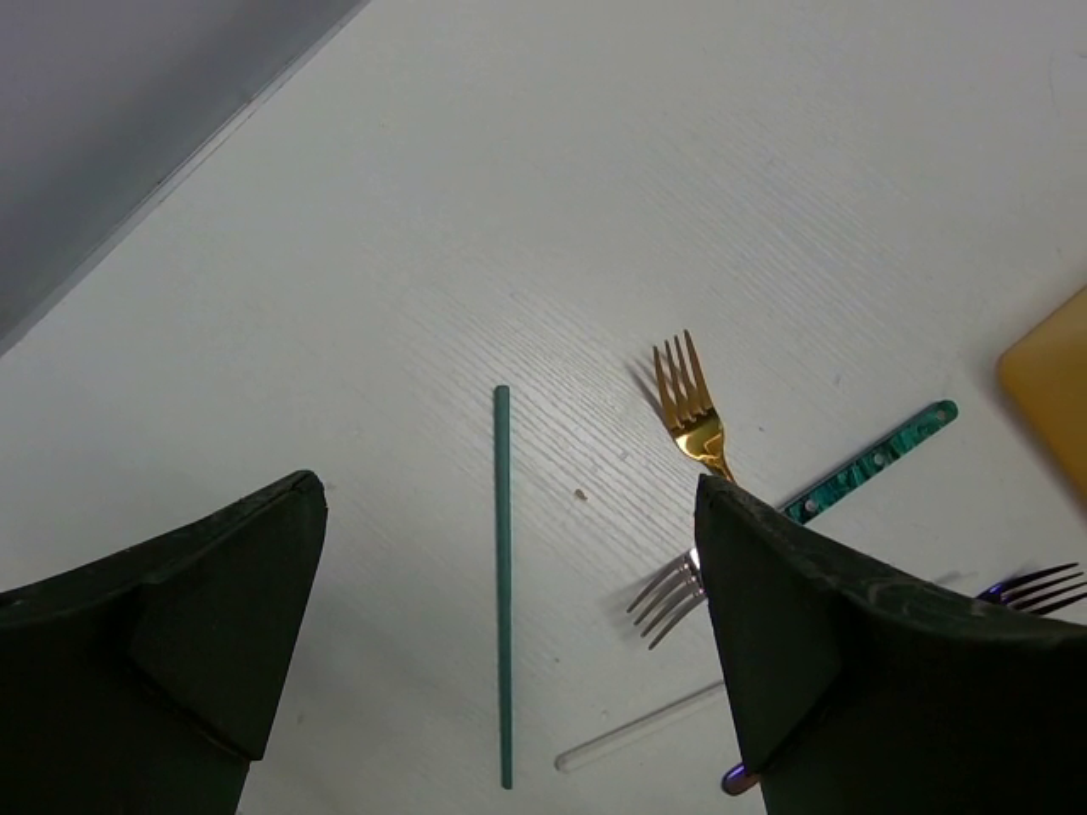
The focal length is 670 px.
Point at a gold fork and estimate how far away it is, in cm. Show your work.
Pixel: (688, 399)
Endpoints: (665, 420), (713, 403)
Apparent span = √((713 - 665)² + (420 - 403)²) = 51 px
Actual span ≈ 2.6 cm
Depth = focal length × actual span / apparent span = 670 × 2.6 / 51 = 34.2 cm
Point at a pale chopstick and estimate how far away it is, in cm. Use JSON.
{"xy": [637, 730], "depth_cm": 31.7}
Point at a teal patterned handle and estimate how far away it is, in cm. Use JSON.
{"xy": [875, 459], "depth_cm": 34.1}
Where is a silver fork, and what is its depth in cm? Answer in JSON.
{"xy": [666, 595], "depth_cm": 32.6}
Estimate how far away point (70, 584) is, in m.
0.084
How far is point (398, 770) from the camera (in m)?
0.303
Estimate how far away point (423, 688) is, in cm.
30.9
